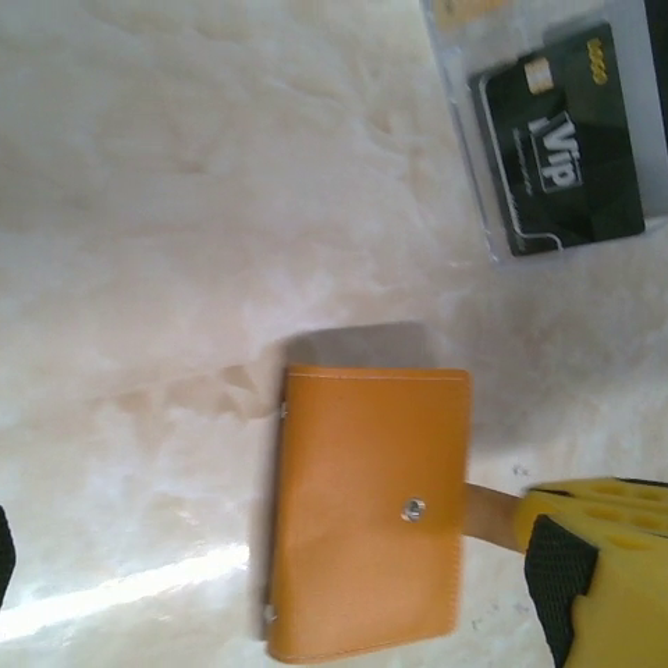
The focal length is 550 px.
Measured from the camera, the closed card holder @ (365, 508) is 19 centimetres away.
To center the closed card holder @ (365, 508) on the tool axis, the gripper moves 3 centimetres to the right and 7 centimetres down.
